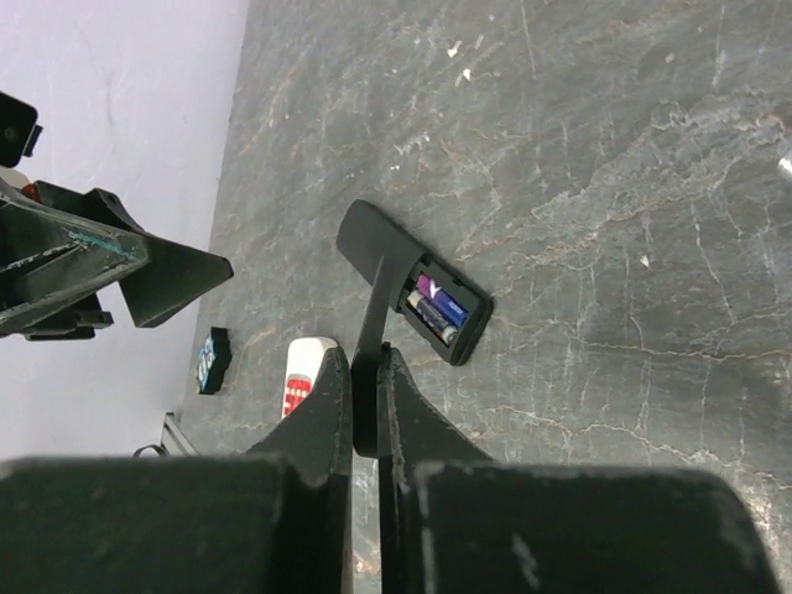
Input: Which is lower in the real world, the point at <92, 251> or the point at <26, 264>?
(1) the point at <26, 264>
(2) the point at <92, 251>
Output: (2)
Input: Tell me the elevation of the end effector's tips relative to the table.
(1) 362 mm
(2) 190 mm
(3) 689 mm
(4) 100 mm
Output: (4)
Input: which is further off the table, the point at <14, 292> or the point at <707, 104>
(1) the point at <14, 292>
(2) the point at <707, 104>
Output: (1)
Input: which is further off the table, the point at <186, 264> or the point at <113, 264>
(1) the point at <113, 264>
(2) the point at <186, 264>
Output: (1)
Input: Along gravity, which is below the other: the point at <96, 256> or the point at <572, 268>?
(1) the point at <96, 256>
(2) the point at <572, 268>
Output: (2)
